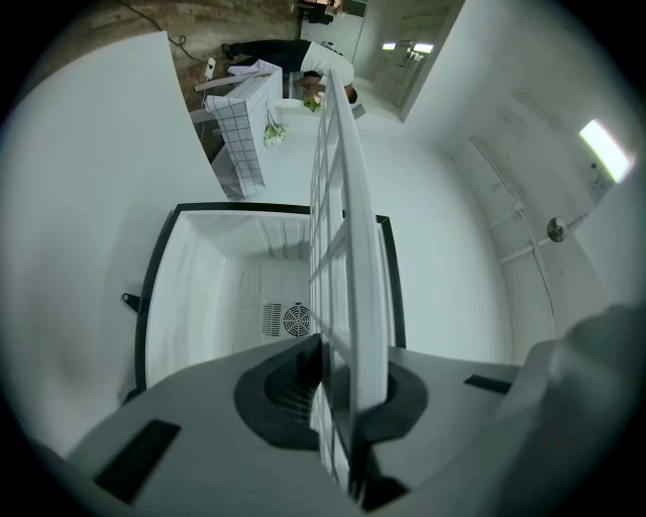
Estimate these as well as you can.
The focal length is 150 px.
Of the two, the spot at pixel (420, 333) and the spot at pixel (304, 245), the one nearest the camera is the spot at pixel (304, 245).
Relative to the camera, the spot at pixel (420, 180) is deeper than the spot at pixel (196, 338) by 91.7 cm.
The camera sees the spot at pixel (253, 247) at a depth of 37.8 cm.
Of the spot at pixel (411, 185) and the spot at pixel (231, 286), the one in front from the camera's view is the spot at pixel (231, 286).
